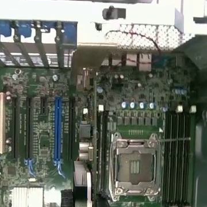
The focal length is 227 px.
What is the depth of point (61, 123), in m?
0.332
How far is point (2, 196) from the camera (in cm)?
33.2
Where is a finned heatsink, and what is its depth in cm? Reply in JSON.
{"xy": [28, 200], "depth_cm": 33.0}
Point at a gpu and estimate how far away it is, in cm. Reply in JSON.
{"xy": [82, 188], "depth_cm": 13.4}
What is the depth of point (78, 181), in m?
0.139
